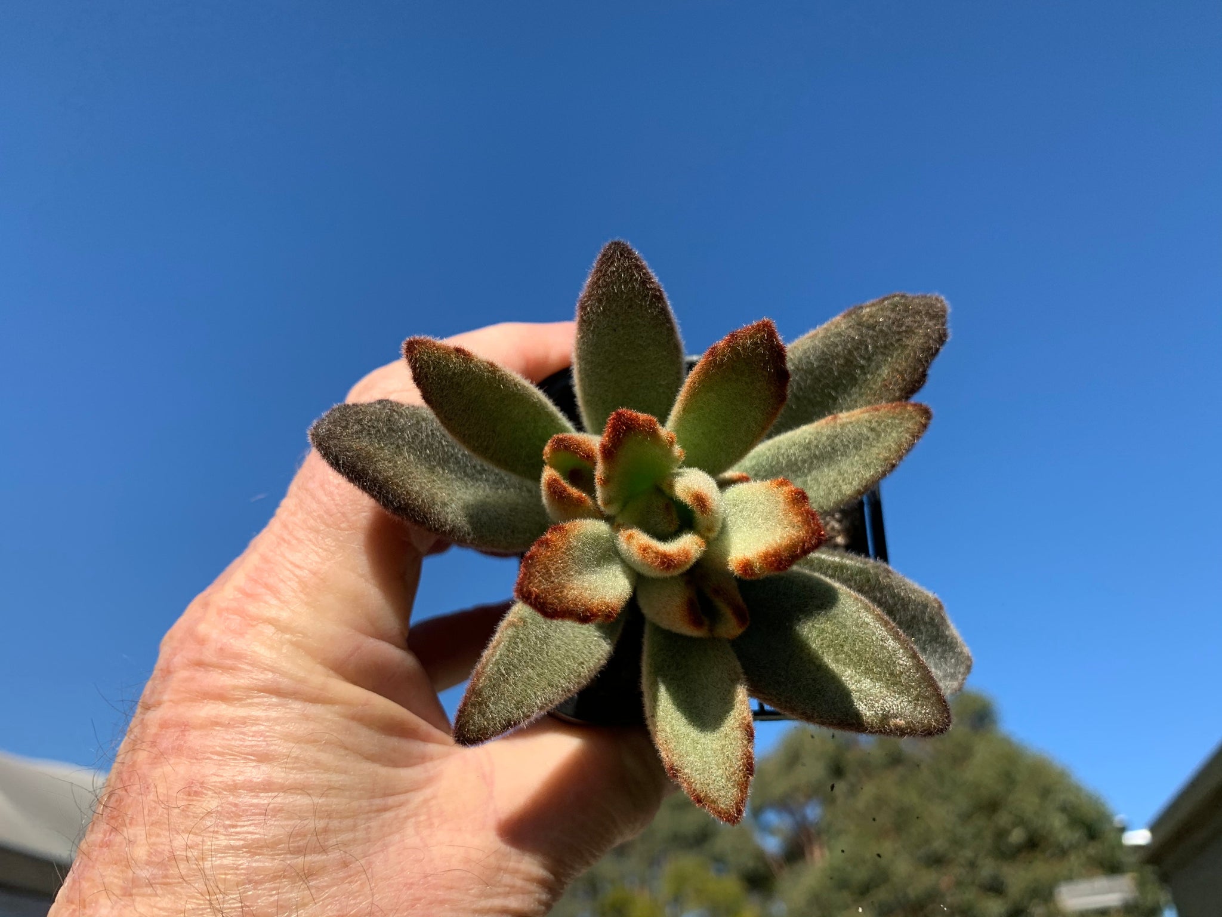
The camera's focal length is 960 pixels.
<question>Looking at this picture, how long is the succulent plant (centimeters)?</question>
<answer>That's around 11.7 cm.</answer>
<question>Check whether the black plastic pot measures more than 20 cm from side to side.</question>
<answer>No.</answer>
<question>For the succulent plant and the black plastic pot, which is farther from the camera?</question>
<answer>The black plastic pot, I'd say.</answer>
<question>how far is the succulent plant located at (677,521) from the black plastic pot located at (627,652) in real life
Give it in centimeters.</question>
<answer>It comes to 3.8 cm.</answer>
